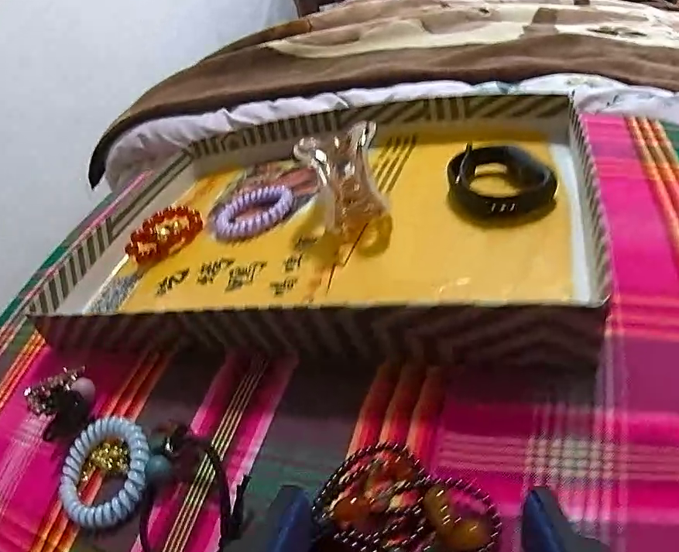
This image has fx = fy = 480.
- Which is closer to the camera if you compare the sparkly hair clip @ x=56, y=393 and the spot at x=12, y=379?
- the sparkly hair clip @ x=56, y=393
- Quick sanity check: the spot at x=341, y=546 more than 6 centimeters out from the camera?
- yes
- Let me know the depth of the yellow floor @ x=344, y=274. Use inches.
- about 9.4 inches
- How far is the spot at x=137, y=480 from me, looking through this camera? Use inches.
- about 6.6 inches
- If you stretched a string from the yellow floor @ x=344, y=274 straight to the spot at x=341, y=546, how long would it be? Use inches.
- about 5.4 inches
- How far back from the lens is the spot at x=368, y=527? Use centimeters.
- about 12.8 centimeters
